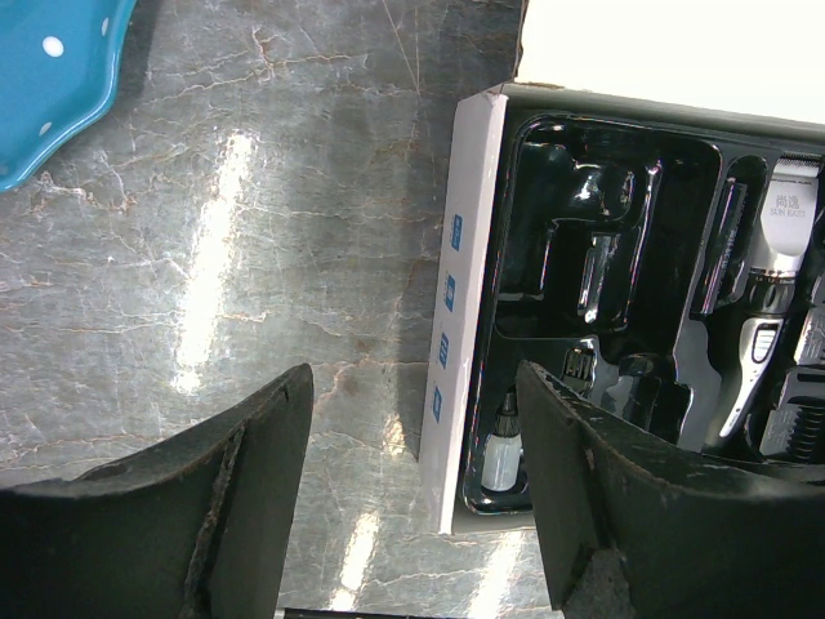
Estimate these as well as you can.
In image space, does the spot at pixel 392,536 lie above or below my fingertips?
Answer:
below
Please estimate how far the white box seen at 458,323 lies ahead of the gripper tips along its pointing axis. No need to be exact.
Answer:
58 mm
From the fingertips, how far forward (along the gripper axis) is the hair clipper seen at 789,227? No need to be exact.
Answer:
114 mm
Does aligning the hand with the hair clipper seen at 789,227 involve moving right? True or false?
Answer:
true
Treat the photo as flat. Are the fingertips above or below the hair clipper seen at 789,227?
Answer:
below
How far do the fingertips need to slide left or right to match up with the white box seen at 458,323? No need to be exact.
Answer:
right 19 mm
